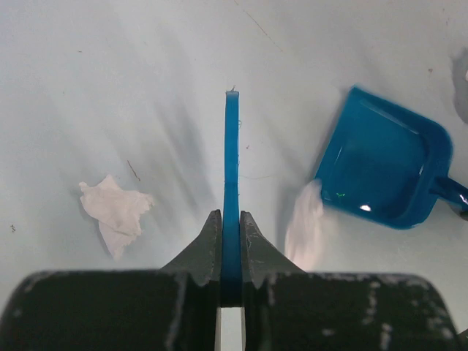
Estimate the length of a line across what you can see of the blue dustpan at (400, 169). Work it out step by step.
Actual span ≈ 12.2 cm
Opposite edges: (379, 222), (422, 117)
Span in pixels = √((422 − 379)² + (222 − 117)²) = 113 px
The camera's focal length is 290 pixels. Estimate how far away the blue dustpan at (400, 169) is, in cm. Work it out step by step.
Depth = focal length × actual span / span in pixels = 290 × 12.2 / 113 = 31.3 cm
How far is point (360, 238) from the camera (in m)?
0.296
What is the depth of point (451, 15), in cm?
31.2
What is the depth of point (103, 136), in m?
0.301
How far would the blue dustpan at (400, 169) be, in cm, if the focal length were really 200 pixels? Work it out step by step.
Depth = focal length × actual span / span in pixels = 200 × 12.2 / 113 = 21.6 cm
